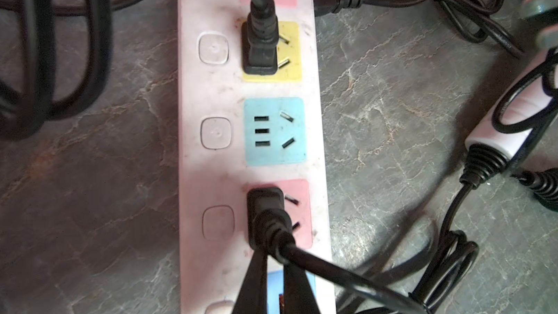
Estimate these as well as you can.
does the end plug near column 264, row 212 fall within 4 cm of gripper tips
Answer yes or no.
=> yes
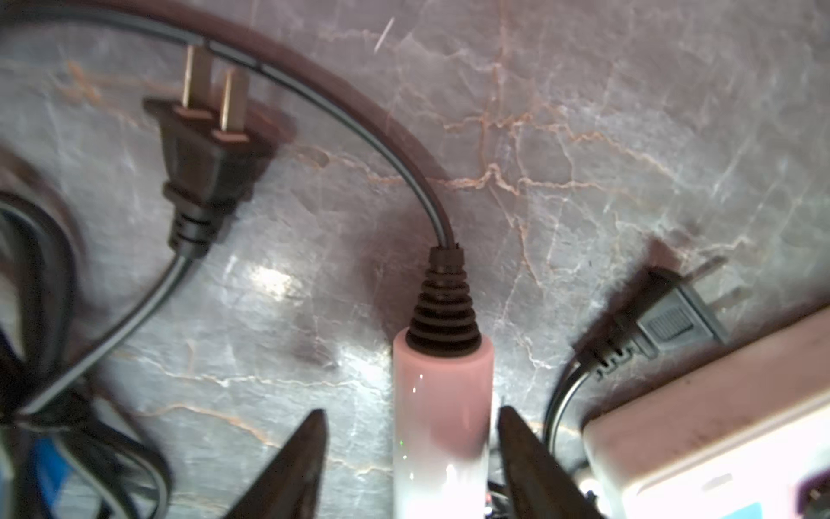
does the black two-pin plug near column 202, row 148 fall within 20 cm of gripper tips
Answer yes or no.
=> yes
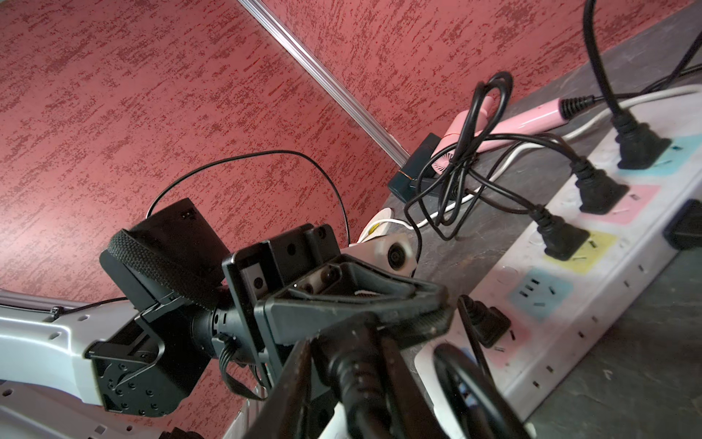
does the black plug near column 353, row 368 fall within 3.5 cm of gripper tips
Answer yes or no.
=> yes
